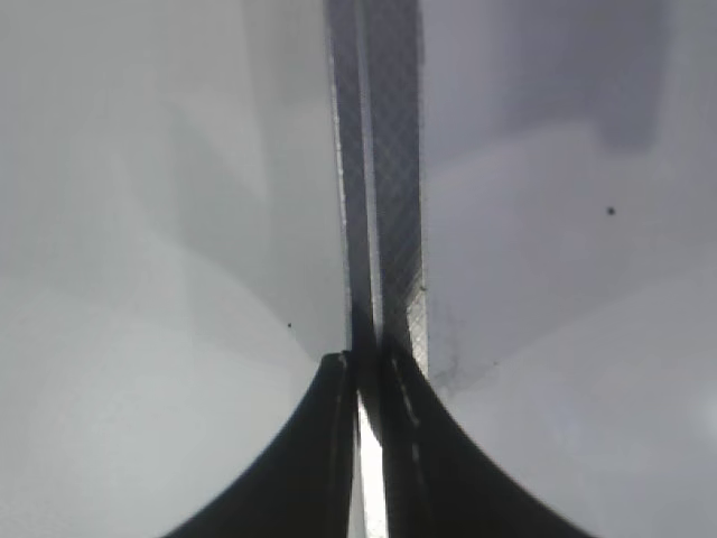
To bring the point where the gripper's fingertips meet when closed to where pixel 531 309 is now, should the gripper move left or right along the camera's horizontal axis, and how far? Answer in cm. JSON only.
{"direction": "right", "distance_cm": 3.8}

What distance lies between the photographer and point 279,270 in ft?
0.403

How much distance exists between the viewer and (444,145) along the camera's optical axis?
11.4 cm

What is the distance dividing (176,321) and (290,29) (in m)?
0.068

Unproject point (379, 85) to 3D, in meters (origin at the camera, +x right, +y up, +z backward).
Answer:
(0.004, 0.033, -0.110)

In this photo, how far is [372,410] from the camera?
13.1 cm

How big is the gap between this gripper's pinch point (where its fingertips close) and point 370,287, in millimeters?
27

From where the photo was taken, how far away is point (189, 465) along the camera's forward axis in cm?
14.3

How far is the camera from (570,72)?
109 millimetres

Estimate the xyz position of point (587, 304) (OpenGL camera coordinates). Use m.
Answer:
(0.053, -0.012, -0.128)

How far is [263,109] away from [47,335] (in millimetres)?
73

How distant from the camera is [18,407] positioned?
13.4cm

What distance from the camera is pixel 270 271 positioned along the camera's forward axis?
0.123m

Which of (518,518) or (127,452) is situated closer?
(518,518)

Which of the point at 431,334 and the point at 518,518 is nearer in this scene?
the point at 518,518

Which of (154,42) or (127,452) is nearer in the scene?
(154,42)

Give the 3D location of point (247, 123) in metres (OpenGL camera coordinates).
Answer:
(-0.022, 0.025, -0.111)

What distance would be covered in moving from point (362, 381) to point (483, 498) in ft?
0.203

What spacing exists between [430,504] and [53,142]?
3.84 inches

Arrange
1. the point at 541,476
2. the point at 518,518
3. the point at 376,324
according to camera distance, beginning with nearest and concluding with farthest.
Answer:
1. the point at 518,518
2. the point at 376,324
3. the point at 541,476

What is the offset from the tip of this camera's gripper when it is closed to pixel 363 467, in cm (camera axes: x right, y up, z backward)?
(-0.1, -2.0, -2.1)

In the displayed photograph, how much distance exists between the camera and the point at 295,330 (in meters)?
0.129

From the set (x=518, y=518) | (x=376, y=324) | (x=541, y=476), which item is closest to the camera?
(x=518, y=518)

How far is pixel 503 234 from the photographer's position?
0.121 meters

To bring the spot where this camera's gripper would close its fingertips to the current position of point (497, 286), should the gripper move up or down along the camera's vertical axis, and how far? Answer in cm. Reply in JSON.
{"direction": "up", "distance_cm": 2.7}

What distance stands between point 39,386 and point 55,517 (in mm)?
42

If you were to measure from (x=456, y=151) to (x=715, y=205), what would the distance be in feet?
0.191
